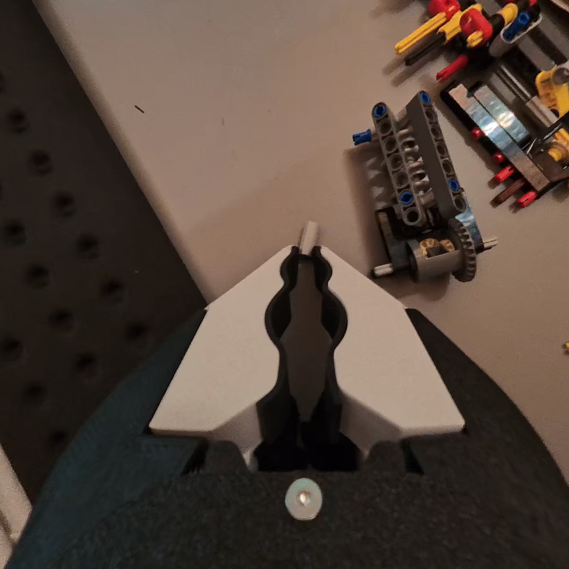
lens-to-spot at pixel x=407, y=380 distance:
7.1 cm
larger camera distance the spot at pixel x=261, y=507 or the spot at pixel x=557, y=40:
The spot at pixel x=557, y=40
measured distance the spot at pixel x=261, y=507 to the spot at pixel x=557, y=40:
22.8 cm
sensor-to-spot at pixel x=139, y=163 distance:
16.4 cm
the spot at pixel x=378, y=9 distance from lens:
15.9 cm
